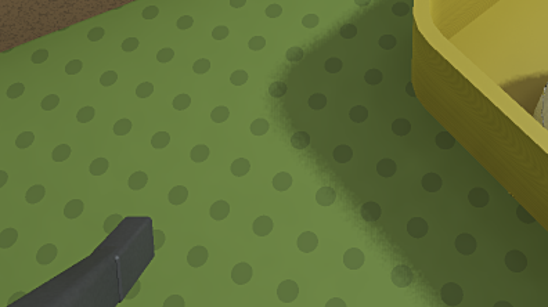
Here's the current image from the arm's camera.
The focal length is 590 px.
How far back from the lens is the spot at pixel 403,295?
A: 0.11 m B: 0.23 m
B
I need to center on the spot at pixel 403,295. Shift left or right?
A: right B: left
A
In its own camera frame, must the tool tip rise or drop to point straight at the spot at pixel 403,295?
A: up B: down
B
